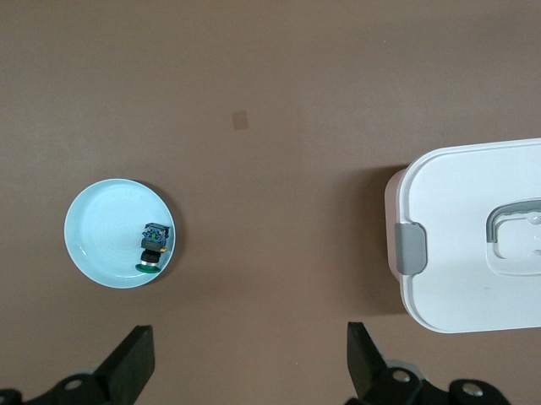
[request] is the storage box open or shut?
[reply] the box is shut with its lid on.
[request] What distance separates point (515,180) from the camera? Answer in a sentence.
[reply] Along the camera's viewing axis, point (515,180) is 38.6 cm out.
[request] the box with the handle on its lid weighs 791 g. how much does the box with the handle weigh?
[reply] 791 g
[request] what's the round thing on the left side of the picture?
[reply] it's a light blue plate.
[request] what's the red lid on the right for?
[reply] the lid is white, not red, and it covers a box
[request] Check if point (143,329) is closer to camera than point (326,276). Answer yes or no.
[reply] yes
